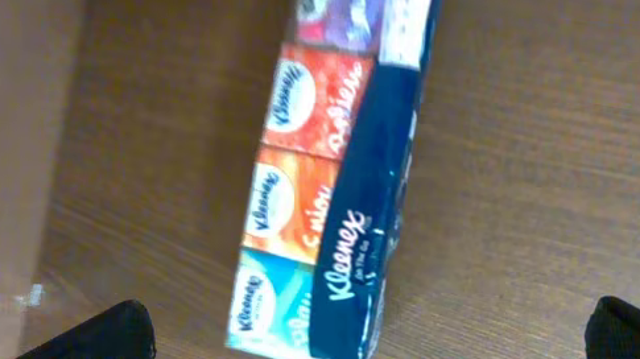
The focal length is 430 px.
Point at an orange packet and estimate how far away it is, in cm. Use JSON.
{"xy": [294, 177], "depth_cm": 21.3}
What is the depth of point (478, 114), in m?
0.257
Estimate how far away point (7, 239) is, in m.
0.294
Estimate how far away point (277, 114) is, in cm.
21.7
